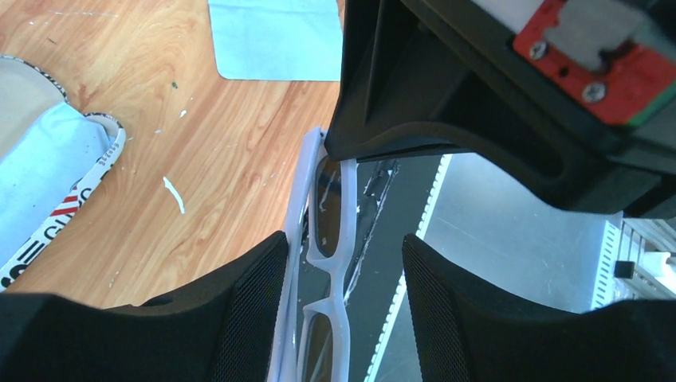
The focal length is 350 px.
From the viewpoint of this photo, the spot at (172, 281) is 28.0 cm away.
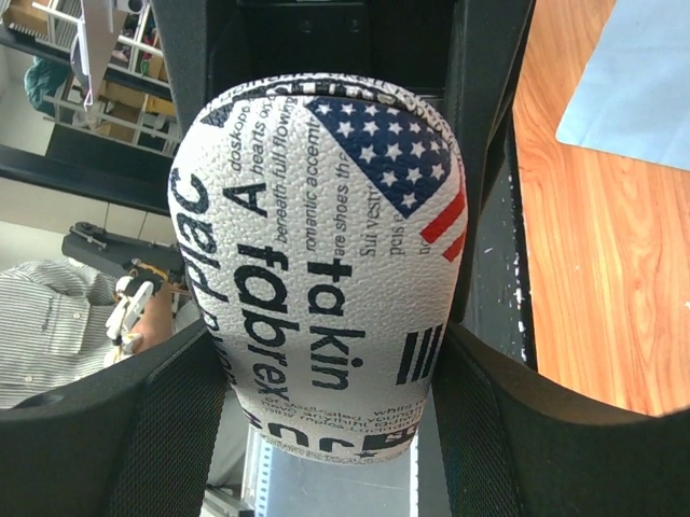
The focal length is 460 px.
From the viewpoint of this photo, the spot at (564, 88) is 34.1 cm away.
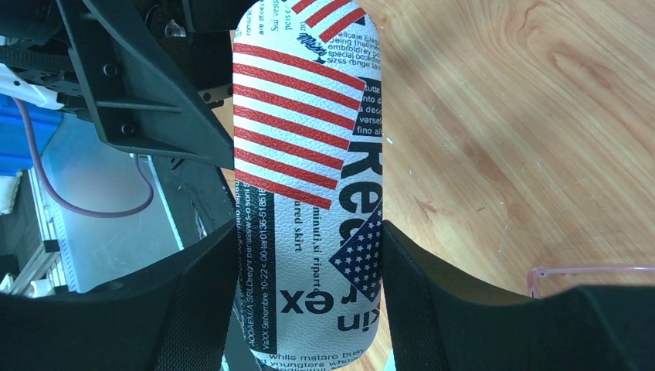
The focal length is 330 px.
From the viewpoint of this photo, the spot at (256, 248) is 12.6 cm away.
